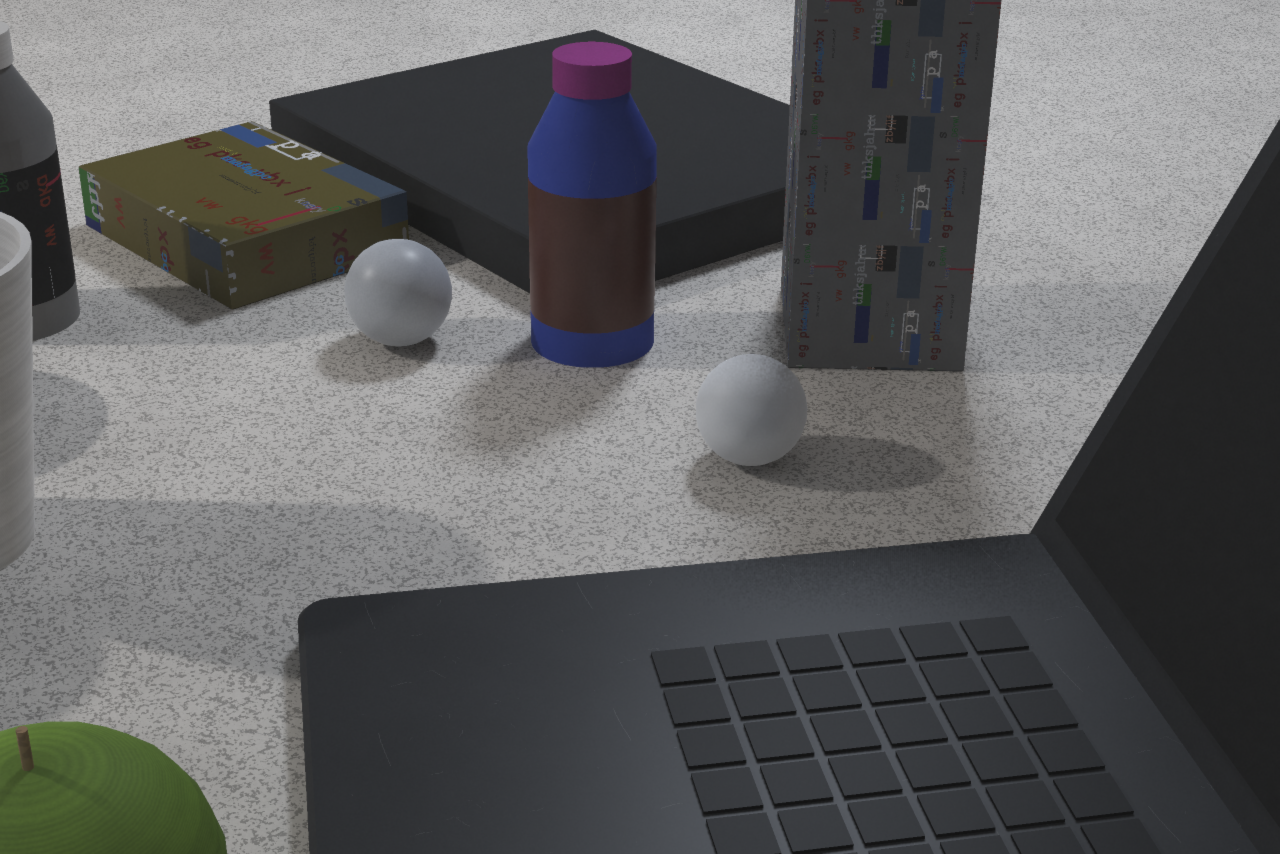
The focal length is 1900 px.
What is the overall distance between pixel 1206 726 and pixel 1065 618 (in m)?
0.070

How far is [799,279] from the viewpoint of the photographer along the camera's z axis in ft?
2.404

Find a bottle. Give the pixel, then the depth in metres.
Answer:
(592, 213), 0.719 metres

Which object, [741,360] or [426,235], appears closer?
[741,360]

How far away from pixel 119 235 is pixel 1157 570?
19.68 inches

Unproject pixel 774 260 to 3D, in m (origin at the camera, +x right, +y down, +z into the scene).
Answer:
(0.060, -0.074, 0.846)

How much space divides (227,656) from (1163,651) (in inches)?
10.89

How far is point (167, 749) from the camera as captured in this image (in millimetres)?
536

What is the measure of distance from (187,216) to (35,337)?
0.276 ft

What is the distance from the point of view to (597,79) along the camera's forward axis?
0.704m

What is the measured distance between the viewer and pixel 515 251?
809mm

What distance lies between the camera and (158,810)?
1.361 ft

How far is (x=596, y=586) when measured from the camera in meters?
0.590

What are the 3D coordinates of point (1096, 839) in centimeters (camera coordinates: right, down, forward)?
(11.7, 10.6, 48.7)

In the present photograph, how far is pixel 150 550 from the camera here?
24.73 inches

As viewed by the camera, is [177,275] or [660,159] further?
[660,159]

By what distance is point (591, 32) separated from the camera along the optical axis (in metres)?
1.058

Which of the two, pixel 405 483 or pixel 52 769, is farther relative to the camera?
pixel 405 483
